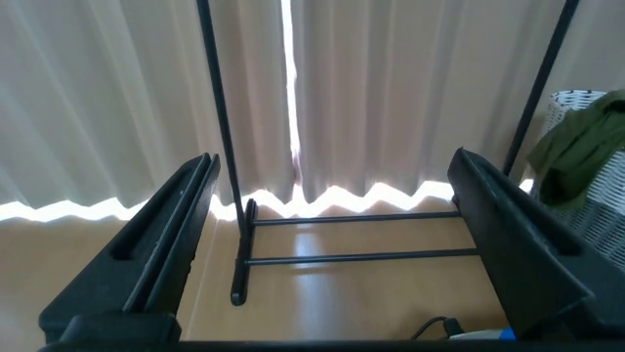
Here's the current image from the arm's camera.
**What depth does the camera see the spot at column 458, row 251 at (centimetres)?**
96.1 centimetres.

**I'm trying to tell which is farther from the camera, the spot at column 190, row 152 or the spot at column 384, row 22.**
The spot at column 190, row 152.

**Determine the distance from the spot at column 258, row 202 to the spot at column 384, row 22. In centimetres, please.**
71.3 centimetres.

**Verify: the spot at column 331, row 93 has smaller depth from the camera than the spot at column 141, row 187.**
Yep.

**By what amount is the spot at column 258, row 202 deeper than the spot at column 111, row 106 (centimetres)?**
20.1 centimetres.

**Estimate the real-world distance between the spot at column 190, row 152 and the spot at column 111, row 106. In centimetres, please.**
26.4 centimetres.

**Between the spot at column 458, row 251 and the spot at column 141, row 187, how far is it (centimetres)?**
110.2 centimetres.

